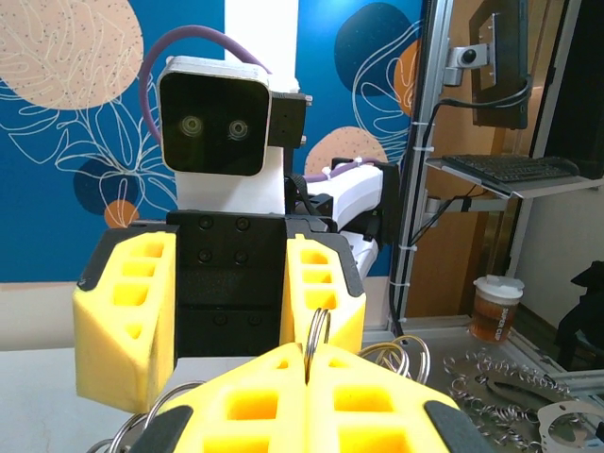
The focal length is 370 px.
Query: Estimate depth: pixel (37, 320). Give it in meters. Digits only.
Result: 0.720
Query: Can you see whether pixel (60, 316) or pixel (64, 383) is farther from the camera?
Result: pixel (60, 316)
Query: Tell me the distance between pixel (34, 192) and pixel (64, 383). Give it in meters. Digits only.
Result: 0.338
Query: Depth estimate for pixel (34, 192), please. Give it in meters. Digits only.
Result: 0.653
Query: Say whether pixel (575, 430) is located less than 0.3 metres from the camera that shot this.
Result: no
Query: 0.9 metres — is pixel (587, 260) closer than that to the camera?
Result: no
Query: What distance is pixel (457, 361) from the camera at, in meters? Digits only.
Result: 0.733
